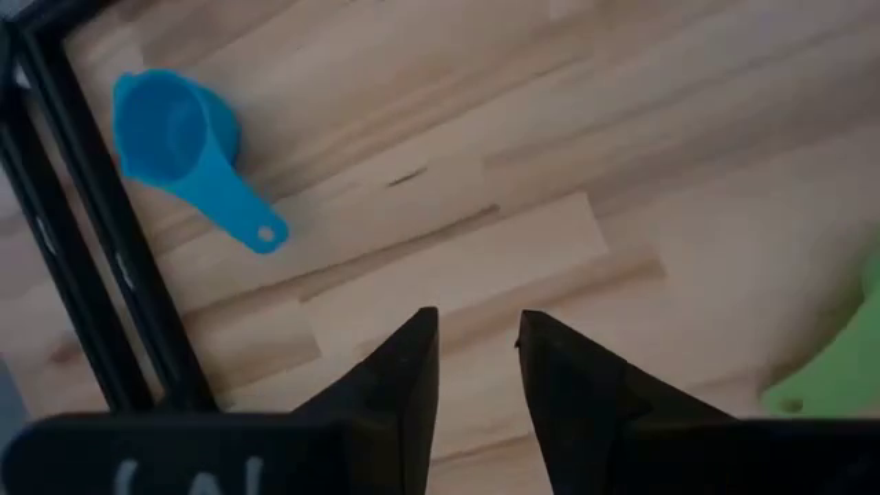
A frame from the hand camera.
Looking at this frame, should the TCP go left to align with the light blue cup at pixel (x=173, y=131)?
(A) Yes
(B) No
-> (A) Yes
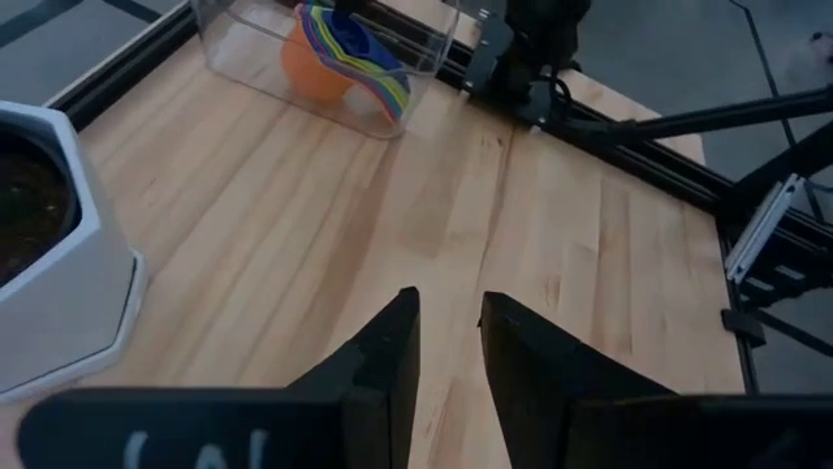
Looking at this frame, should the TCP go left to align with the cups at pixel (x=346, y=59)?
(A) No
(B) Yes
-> (B) Yes
